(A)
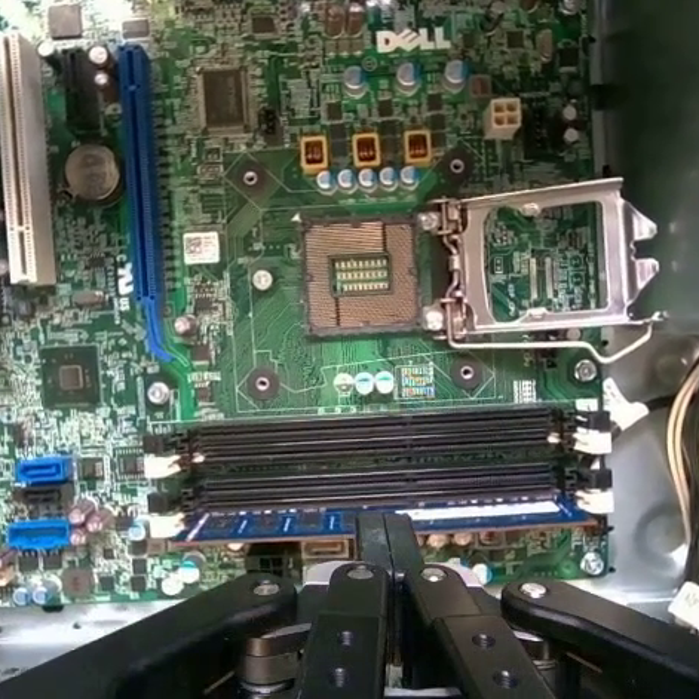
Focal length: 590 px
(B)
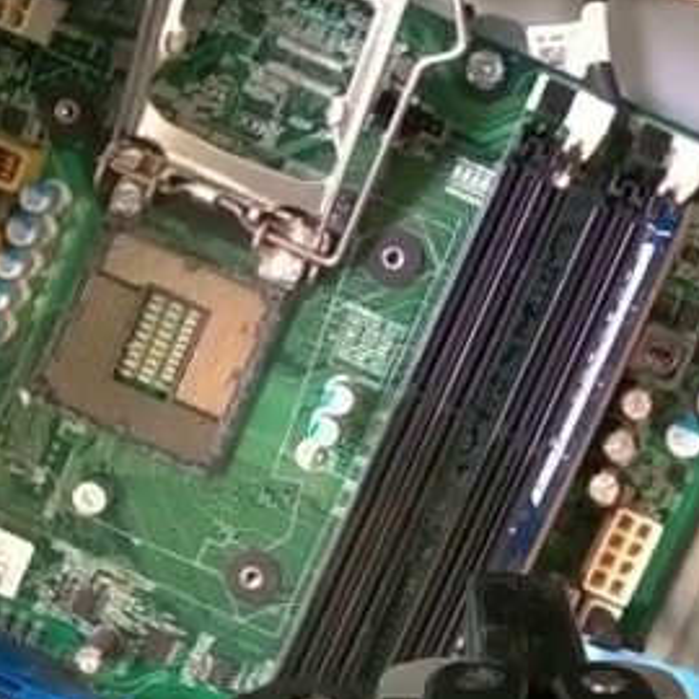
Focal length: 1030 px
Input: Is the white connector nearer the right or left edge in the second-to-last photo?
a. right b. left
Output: b. left
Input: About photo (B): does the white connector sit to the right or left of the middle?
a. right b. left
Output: a. right
